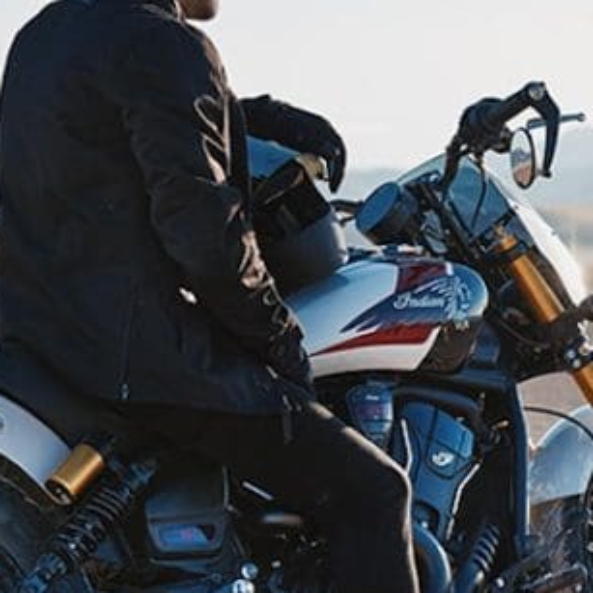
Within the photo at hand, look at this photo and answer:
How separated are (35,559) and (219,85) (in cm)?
109

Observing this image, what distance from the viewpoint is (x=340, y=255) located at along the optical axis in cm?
502

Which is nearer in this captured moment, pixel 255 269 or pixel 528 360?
pixel 255 269

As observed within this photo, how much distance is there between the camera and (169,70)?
14.3ft

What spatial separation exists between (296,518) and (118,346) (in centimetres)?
67

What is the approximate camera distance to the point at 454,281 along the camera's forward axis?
5174 mm

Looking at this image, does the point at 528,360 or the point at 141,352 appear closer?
the point at 141,352

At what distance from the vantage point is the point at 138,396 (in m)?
4.45

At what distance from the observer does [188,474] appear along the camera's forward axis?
4.71 metres

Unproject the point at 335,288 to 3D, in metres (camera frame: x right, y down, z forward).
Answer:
(0.09, -0.02, 4.95)

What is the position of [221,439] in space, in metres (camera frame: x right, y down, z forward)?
(-0.16, 0.31, 4.58)

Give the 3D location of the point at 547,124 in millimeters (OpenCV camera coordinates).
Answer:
(622, -425, 5254)

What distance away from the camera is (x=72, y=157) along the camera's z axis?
4441 millimetres

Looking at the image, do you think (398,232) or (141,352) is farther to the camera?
(398,232)

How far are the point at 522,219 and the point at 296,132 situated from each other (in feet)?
2.54

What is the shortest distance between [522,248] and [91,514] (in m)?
1.50

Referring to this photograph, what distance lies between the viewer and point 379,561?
184 inches

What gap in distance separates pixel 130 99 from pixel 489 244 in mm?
1420

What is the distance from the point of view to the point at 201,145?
14.3 ft

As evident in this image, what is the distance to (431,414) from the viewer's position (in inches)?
205

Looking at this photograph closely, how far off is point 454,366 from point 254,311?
2.88 feet
